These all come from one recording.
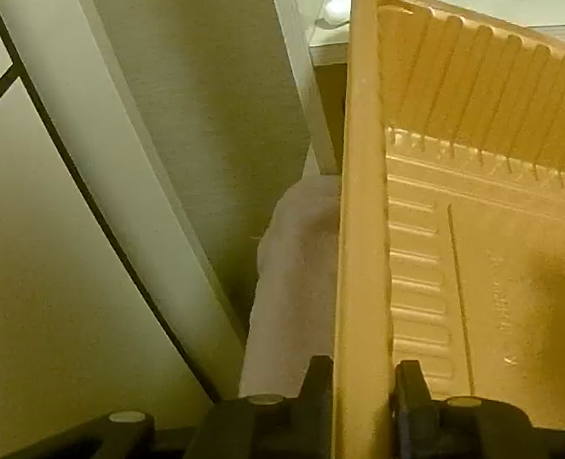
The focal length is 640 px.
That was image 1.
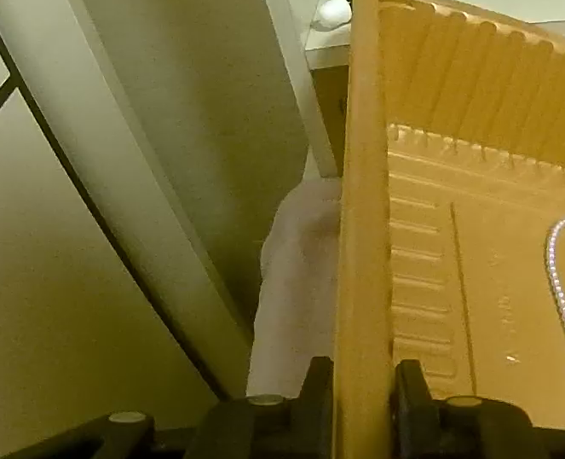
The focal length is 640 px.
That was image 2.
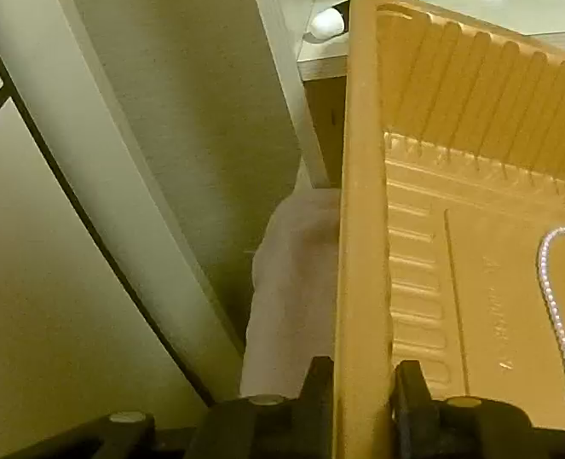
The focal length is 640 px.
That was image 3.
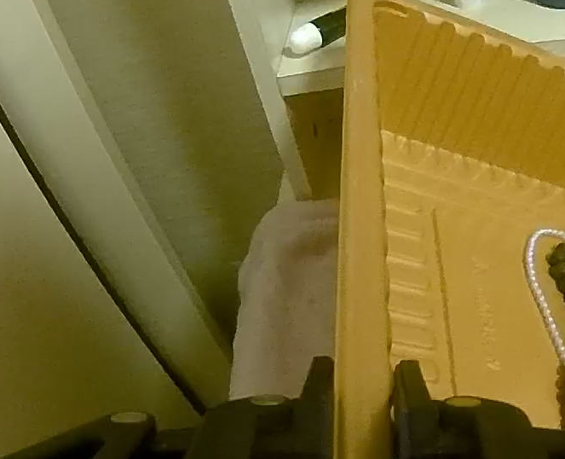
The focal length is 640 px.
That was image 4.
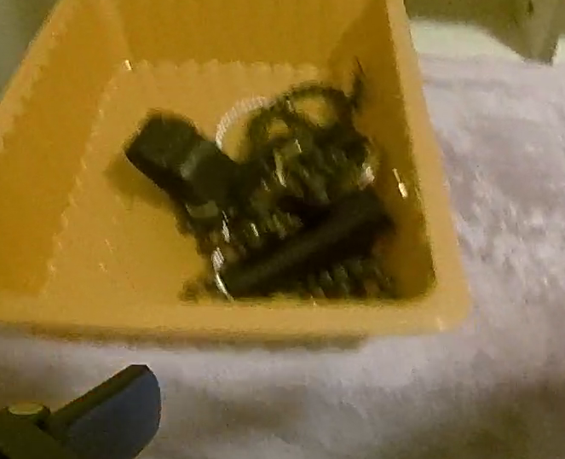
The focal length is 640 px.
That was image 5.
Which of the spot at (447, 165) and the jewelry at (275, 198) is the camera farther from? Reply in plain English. It would be the spot at (447, 165).
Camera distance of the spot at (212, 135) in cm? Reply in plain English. 37.4 centimeters from the camera.
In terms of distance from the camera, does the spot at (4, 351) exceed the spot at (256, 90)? no
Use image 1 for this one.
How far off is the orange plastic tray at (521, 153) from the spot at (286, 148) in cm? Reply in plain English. Estimated: 23.8 centimeters.
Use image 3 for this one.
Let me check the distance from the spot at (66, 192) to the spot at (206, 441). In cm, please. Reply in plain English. I'd say 43.3 centimeters.
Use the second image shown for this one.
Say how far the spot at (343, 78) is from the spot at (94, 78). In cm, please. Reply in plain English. Best guess: 18.8 centimeters.
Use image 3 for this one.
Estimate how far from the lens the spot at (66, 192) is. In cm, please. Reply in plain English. I'd say 48.3 centimeters.
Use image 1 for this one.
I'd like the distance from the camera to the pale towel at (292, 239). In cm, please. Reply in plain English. Close to 36.0 centimeters.
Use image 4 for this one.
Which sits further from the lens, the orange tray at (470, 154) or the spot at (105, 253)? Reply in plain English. The spot at (105, 253) is farther.
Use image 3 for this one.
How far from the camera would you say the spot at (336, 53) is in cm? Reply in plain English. About 32.4 centimeters from the camera.
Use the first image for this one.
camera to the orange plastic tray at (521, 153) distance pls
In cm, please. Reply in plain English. I'd say 30.6 centimeters.
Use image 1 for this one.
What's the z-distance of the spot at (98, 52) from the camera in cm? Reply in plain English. Roughly 41.2 centimeters.
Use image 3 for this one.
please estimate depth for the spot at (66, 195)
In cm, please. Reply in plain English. Its depth is about 47.9 centimeters.
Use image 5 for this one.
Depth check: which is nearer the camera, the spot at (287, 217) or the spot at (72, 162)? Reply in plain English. Should be the spot at (287, 217).
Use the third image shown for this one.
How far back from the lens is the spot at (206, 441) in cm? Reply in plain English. 8.6 centimeters.
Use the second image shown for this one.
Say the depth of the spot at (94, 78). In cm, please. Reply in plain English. It's about 42.3 centimeters away.
